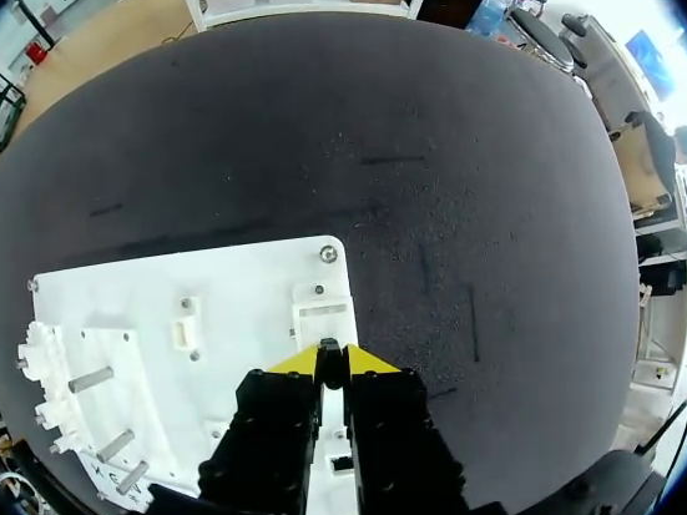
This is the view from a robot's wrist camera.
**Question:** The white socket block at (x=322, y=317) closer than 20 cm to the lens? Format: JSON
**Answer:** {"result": true}

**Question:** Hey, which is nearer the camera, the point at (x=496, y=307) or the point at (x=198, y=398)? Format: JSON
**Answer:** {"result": "point at (x=198, y=398)"}

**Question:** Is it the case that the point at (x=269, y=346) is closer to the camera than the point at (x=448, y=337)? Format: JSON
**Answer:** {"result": true}

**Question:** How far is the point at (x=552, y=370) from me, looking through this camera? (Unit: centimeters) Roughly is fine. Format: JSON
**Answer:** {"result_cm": 16}

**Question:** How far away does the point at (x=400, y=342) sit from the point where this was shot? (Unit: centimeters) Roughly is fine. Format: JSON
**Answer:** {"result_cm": 15}

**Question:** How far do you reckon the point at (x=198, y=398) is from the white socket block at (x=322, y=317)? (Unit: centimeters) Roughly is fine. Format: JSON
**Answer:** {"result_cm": 10}

